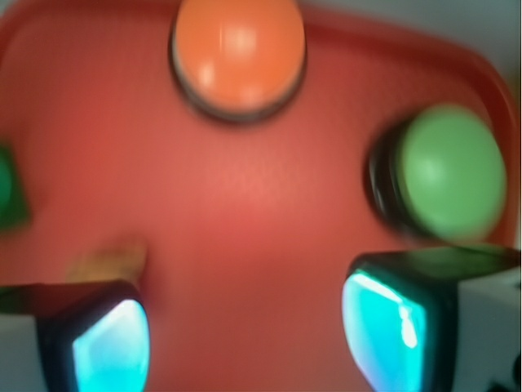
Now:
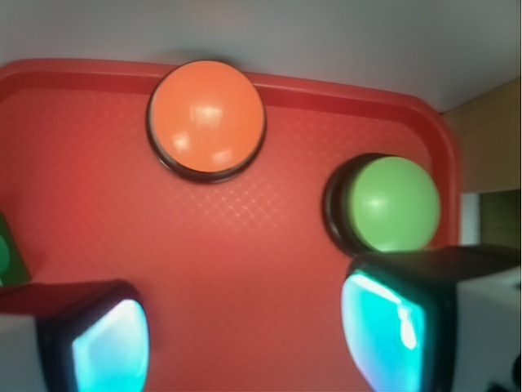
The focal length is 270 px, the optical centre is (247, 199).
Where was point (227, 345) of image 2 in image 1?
[238, 318]
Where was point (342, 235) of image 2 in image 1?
[388, 206]
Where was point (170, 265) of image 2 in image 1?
[181, 218]
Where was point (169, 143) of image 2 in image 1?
[192, 71]
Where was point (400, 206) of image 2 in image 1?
[463, 172]
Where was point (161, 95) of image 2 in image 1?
[187, 9]
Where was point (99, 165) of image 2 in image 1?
[114, 101]
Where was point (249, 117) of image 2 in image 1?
[288, 45]
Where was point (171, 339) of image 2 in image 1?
[176, 302]
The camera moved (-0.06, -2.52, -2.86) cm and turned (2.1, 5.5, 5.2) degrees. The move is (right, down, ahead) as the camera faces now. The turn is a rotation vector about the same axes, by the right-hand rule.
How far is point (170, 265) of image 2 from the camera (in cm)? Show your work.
Same point in image 1: (181, 218)
Lens distortion: small
Corrected for the turn = (181, 218) rotated by (-2.1, -5.5, -5.2) degrees = (155, 236)
Parallax in y = 236 - 265 = -29 px
Pixels from centre = 236 - 199 = 37 px
Depth = (focal length * move down - pixels from centre * move ahead) / parallax = (270 * (-2.52) - 37 * (-2.86)) / (-29) = (-680.4 - (-105.82)) / (-29) = -574.58 / (-29) = 19.8 cm
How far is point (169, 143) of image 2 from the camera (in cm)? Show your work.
Same point in image 1: (192, 71)
Lens distortion: small
Corrected for the turn = (192, 71) rotated by (-2.1, -5.5, -5.2) degrees = (154, 86)
Parallax in y = 86 - 143 = -57 px
Pixels from centre = 86 - 199 = -113 px
Depth = (focal length * move down - pixels from centre * move ahead) / parallax = (270 * (-2.52) - (-113) * (-2.86)) / (-57) = (-680.4 - 323.18) / (-57) = -1003.58 / (-57) = 17.6 cm
